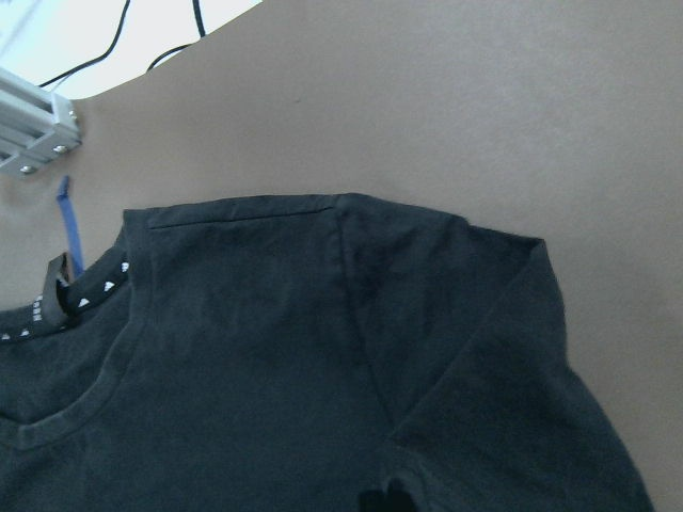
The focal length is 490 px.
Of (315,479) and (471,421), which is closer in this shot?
(471,421)

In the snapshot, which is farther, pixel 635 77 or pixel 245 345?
pixel 245 345

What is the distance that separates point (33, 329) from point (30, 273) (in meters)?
0.04

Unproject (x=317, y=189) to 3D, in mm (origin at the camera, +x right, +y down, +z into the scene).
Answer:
(-15, -37, 282)

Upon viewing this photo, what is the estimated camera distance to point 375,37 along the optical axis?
0.28 metres

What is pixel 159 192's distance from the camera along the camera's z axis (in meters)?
0.32

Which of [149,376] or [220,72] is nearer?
[149,376]

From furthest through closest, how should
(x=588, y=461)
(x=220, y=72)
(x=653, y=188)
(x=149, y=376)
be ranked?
(x=220, y=72)
(x=149, y=376)
(x=653, y=188)
(x=588, y=461)

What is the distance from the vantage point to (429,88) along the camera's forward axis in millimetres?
268

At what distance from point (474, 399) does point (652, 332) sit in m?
0.08

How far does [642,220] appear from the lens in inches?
8.64

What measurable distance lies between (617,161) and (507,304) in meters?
0.08

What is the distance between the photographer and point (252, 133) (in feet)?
1.00

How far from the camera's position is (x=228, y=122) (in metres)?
0.31

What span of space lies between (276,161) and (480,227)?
0.13 meters

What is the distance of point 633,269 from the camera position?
217 millimetres

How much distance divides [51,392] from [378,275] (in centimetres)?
22.9

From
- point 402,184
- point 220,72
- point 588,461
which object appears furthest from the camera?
point 220,72

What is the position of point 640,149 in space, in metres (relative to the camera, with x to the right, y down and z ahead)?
(0.136, -0.048, 0.225)

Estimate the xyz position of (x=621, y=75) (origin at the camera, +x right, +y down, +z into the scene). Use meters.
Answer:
(0.133, -0.085, 0.234)

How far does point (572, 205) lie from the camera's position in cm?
23.1

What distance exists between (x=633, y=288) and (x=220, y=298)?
0.692 feet

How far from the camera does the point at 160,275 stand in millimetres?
302
